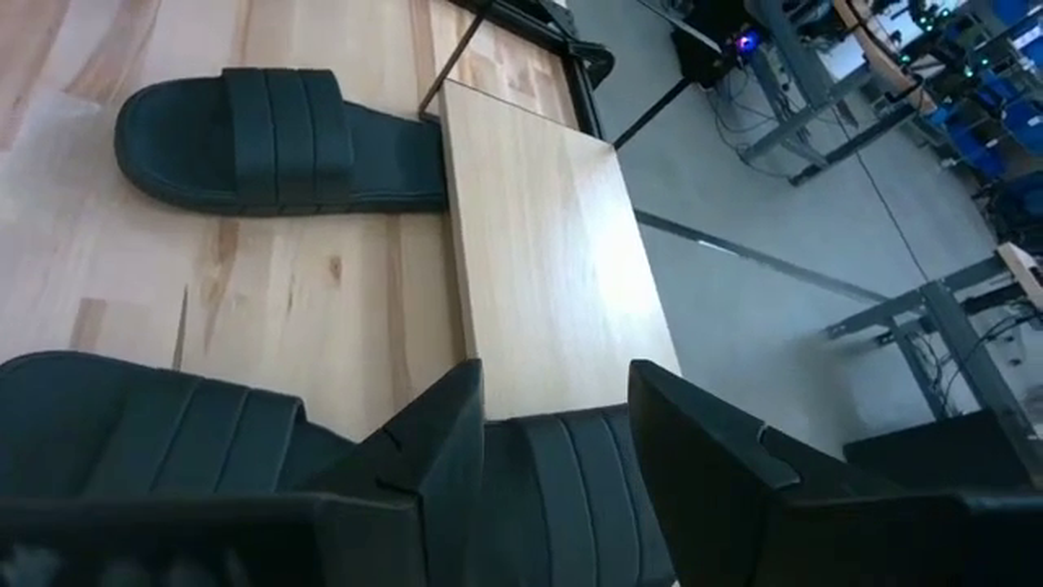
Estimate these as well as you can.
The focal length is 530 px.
Determine the physical width of the black slide near (x=245, y=144).
A: 2.4 in
B: 5.4 in
C: 8.1 in
D: 3.6 in
D
